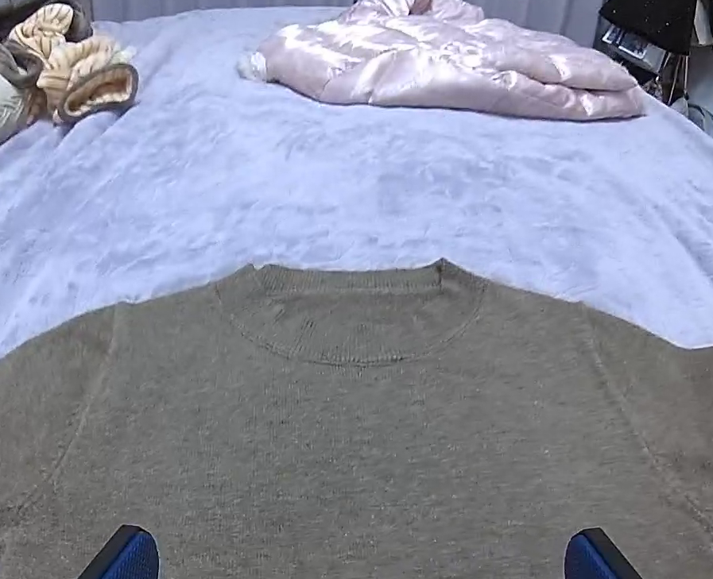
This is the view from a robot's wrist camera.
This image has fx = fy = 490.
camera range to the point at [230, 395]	10.7in
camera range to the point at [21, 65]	24.7in
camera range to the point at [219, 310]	12.8in
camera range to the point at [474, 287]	13.4in
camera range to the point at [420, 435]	10.0in
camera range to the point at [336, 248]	15.1in
